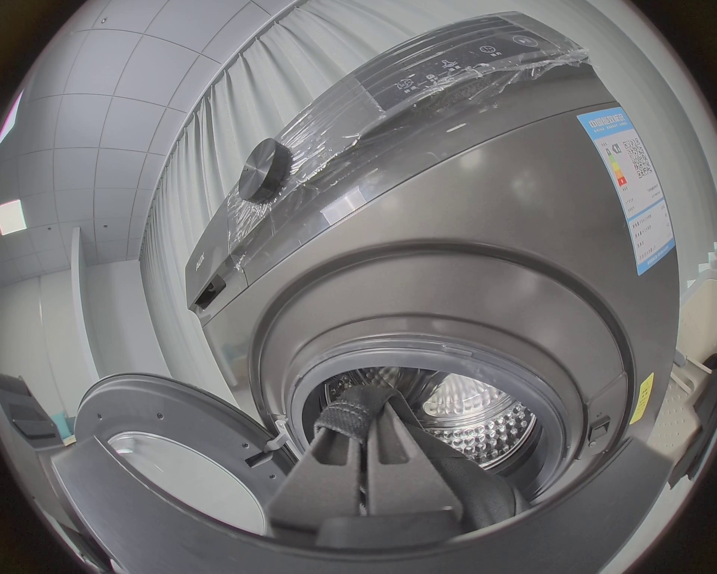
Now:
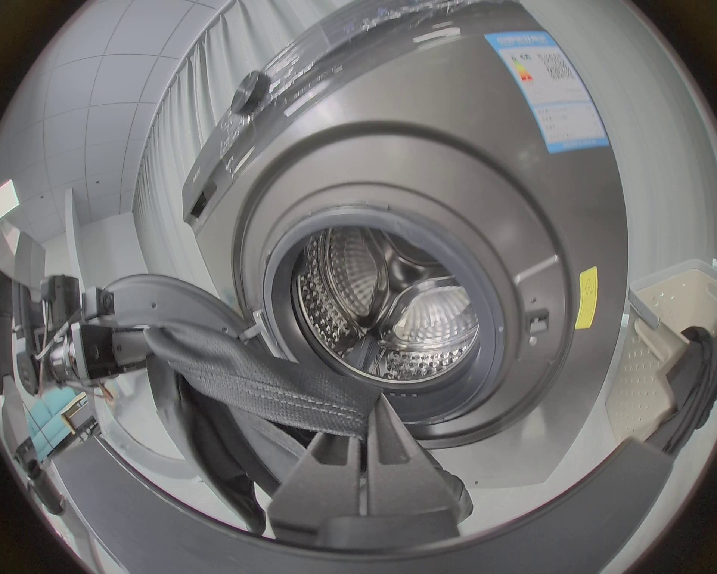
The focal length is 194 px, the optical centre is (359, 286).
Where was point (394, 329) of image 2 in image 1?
[424, 407]
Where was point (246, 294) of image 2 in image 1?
[267, 403]
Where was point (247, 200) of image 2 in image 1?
[265, 311]
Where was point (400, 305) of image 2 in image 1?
[431, 384]
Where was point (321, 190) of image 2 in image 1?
[370, 318]
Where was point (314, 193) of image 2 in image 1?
[359, 320]
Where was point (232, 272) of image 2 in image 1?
[249, 378]
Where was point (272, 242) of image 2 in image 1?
[302, 364]
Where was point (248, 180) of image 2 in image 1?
[266, 289]
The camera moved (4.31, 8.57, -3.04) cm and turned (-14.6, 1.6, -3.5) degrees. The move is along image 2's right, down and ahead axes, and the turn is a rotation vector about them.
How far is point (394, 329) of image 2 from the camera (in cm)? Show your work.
In image 1: (424, 407)
Lens distortion: too large to triangulate
Depth by eye: about 56.8 cm
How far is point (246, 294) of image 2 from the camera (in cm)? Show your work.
In image 1: (267, 403)
Lens distortion: too large to triangulate
Depth by eye: about 31.8 cm
